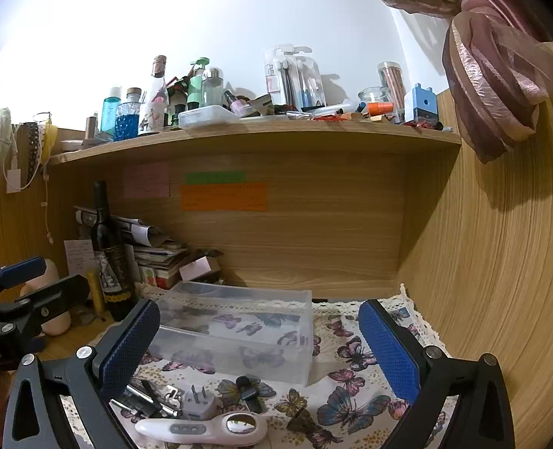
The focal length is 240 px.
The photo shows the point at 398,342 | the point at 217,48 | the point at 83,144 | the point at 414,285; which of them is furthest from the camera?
the point at 217,48

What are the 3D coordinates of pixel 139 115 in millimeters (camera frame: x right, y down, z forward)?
(-226, -190, 321)

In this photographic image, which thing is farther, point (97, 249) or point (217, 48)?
point (217, 48)

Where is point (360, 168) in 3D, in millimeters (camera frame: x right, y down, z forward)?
(183, -122, 481)

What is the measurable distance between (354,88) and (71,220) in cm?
73.4

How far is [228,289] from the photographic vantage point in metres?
0.423

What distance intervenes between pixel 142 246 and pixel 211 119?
343 millimetres

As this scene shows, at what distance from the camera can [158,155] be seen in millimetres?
408

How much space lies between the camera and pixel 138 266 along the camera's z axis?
435 millimetres

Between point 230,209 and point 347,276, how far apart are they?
0.312 m

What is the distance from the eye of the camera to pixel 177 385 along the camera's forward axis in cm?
24.8

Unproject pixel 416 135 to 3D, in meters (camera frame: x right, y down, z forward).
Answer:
(0.191, -0.122, 0.264)

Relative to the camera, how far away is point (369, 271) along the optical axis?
0.522 m

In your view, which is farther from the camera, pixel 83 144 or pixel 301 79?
pixel 301 79

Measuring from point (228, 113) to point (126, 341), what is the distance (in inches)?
10.84

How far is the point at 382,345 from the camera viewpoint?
0.083 meters

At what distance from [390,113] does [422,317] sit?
355 mm

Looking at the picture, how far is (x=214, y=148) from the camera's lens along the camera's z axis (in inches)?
15.83

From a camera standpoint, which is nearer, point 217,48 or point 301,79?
point 301,79

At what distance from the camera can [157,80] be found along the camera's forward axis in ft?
1.059

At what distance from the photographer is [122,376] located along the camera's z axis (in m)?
0.059

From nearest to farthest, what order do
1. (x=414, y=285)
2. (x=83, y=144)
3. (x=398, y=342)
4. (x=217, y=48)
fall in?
1. (x=398, y=342)
2. (x=83, y=144)
3. (x=414, y=285)
4. (x=217, y=48)

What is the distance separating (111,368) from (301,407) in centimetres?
26.5
